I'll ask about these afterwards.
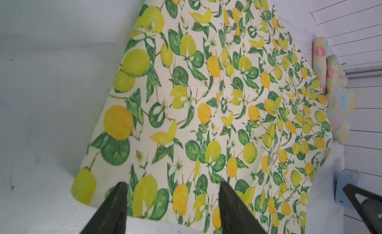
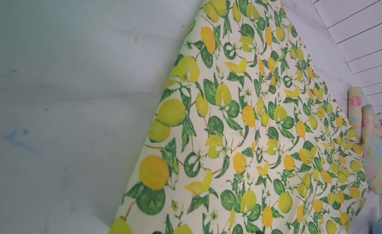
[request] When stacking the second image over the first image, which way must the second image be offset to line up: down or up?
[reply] Up.
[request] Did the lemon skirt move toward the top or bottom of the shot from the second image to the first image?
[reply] Top.
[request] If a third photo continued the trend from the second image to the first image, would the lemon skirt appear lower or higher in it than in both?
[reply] Higher.
